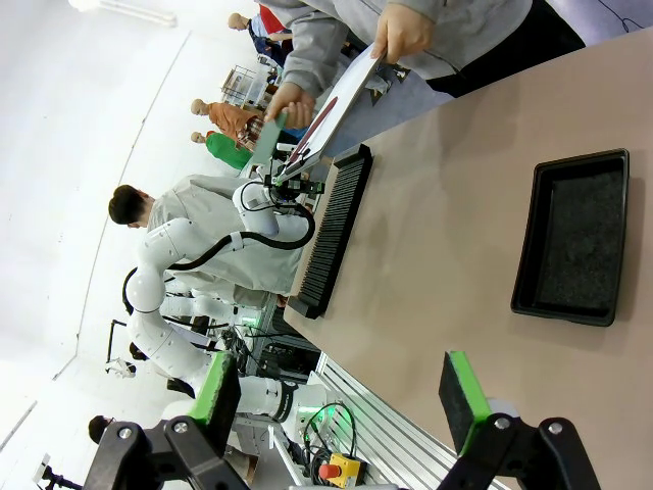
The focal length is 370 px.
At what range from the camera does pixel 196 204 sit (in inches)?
57.88

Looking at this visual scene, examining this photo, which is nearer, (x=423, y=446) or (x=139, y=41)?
(x=423, y=446)

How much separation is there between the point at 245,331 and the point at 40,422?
2.72 metres

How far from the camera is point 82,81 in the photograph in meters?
4.32

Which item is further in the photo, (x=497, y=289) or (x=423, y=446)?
(x=423, y=446)

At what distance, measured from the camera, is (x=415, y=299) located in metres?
0.62

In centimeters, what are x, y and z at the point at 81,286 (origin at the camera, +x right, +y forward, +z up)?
(-373.9, 470.3, -51.9)

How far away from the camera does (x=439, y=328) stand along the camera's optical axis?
538 mm

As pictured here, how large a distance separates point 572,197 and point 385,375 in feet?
1.39

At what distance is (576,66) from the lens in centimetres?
39.6

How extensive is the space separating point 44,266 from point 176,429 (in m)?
5.99

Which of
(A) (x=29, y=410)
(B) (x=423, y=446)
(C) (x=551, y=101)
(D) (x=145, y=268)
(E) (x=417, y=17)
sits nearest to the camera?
(C) (x=551, y=101)

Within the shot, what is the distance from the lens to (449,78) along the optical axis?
0.75 m

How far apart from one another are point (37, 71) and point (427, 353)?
6.47 m

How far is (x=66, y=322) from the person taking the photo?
4.60 m

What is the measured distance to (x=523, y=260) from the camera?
392mm

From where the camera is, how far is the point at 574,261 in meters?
0.34

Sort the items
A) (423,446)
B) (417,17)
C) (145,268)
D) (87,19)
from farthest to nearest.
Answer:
(87,19), (145,268), (423,446), (417,17)

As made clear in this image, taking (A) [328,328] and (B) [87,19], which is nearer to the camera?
(A) [328,328]

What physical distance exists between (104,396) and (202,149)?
386.2 cm

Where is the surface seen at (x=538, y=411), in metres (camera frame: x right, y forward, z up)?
(0.230, 0.329, -0.174)

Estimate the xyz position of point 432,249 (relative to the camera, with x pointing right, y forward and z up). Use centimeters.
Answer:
(18.1, 61.9, 0.4)

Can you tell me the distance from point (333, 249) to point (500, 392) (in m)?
0.63
